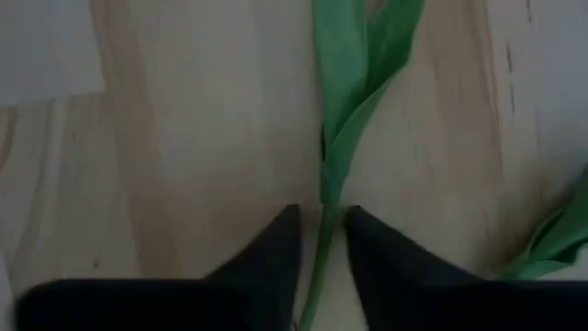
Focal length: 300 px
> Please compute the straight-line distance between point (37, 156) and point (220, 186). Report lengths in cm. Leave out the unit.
6.0
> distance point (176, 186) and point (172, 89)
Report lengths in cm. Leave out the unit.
3.2
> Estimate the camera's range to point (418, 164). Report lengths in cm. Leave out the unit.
9.9
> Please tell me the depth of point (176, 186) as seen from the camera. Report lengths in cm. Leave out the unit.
9.9
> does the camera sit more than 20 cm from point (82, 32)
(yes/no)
no
